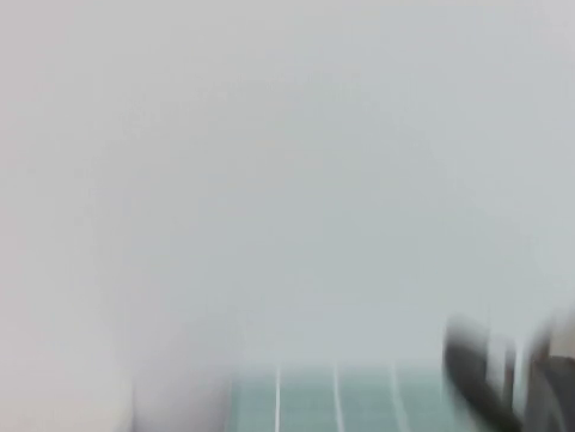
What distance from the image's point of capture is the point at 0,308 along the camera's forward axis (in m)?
0.587

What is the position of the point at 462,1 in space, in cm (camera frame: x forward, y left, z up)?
(52.5, -12.6, 15.5)

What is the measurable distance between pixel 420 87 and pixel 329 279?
0.556 feet

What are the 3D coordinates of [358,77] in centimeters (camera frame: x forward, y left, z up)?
(54.0, -5.3, 10.4)

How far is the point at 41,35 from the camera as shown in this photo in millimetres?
523

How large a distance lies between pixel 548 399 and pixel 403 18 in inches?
18.25

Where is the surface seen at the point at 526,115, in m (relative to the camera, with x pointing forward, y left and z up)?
(0.556, -0.184, 0.077)

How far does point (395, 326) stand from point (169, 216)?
0.689 ft

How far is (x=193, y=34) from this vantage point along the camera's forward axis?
525 mm

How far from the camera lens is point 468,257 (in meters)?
0.593

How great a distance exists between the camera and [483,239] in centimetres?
58.8

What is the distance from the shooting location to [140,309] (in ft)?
1.945

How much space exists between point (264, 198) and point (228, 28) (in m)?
0.131

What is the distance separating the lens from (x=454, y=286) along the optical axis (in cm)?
60.0

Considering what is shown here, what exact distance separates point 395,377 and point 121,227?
24.8 cm

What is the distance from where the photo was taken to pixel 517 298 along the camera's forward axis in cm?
60.6

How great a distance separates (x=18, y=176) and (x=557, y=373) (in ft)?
1.700

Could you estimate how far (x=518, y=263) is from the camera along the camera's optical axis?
1.957 ft
